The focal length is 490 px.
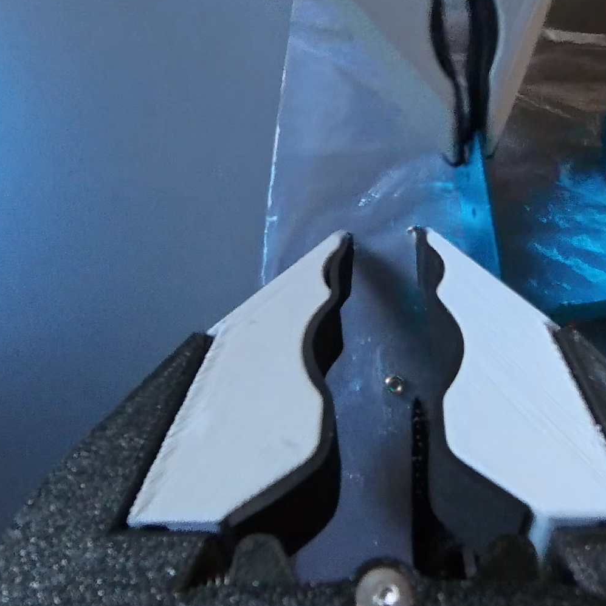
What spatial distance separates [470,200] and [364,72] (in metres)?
0.058

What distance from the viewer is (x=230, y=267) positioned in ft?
0.525

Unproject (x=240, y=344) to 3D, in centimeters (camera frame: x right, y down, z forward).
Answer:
(-1.0, 0.7, 9.5)

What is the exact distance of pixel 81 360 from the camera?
161 mm

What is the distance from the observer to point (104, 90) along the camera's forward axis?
0.169m

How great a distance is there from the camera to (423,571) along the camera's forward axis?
0.145 m

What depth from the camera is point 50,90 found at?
17.0 cm

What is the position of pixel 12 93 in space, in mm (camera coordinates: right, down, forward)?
(-87, -67, 171)

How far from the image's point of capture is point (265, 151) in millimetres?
162

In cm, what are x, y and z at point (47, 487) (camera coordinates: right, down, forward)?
(-3.3, 2.5, 7.6)

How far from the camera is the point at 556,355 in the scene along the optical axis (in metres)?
0.081

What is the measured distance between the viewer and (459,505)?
0.071 meters

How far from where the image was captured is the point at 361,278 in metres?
0.156
